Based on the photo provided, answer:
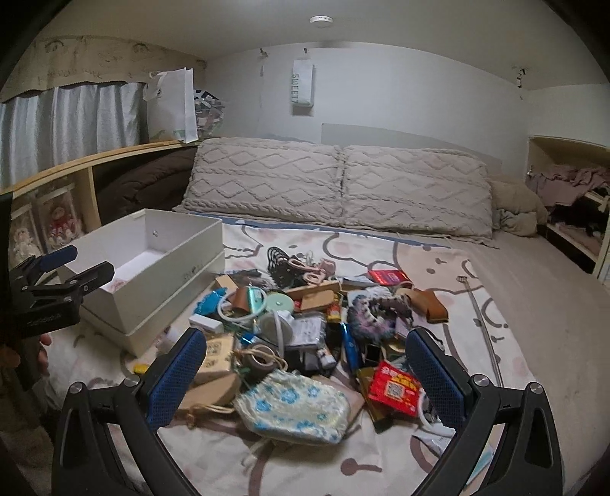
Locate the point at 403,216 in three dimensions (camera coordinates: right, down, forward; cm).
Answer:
(35.3, -17.1, 80.6)

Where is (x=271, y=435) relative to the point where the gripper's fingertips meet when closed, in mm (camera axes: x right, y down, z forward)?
(-35, 126, 46)

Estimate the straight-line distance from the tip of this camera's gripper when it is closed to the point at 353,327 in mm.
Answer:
197

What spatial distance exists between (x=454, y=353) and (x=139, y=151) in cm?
110.6

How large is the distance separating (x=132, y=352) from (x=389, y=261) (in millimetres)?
572

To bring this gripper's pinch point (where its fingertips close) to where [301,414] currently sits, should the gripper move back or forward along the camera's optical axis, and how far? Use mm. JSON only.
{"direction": "forward", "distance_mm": 67}

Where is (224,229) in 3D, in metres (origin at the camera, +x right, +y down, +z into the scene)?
(-0.249, -0.100, 0.677)

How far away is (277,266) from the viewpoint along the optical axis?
0.470 meters

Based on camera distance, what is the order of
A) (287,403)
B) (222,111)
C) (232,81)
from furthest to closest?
(232,81)
(222,111)
(287,403)

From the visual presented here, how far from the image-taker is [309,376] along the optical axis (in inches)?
10.75

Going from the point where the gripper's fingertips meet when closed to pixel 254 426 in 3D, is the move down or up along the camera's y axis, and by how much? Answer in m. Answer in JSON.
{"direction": "down", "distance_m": 0.116}

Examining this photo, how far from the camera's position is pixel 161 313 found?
31.5 centimetres

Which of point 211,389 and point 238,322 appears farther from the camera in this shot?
point 238,322

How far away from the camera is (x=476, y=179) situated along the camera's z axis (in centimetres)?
76.5

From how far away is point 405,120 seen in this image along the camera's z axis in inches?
42.40

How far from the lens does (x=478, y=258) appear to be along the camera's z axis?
2.068 feet

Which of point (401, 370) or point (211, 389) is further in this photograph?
point (401, 370)

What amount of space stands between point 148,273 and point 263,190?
65.3 centimetres

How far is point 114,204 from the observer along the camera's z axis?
0.576 metres

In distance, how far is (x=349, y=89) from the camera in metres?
1.059

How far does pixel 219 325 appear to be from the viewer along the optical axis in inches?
12.66

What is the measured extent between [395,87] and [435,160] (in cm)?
58.9

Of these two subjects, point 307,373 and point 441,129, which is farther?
point 441,129

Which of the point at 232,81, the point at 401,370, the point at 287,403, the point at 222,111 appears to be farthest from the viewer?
the point at 232,81

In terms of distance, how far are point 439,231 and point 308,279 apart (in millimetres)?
619

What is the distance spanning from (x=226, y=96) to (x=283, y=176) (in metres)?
0.944

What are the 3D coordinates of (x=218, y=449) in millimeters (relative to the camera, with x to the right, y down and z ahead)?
(-93, 195, 175)
